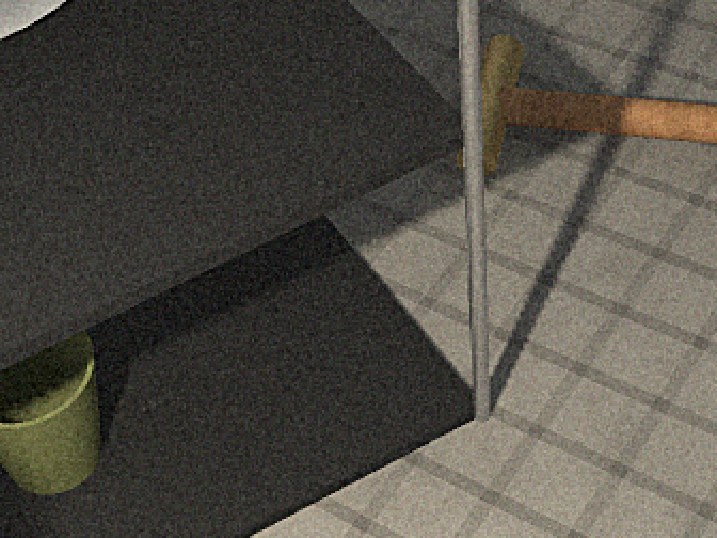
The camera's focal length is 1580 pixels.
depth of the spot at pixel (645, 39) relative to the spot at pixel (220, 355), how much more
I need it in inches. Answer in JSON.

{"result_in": 6.6}

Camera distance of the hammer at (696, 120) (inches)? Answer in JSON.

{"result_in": 40.8}

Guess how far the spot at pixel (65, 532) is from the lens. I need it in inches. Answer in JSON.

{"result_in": 34.7}

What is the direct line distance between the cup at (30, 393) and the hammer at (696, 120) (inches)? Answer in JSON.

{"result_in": 17.9}

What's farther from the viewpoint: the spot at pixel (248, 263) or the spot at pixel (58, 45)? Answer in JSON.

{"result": "spot at pixel (248, 263)"}

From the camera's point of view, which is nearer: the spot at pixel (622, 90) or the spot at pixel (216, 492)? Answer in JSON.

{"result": "spot at pixel (216, 492)"}

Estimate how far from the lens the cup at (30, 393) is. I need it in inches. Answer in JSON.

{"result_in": 36.1}

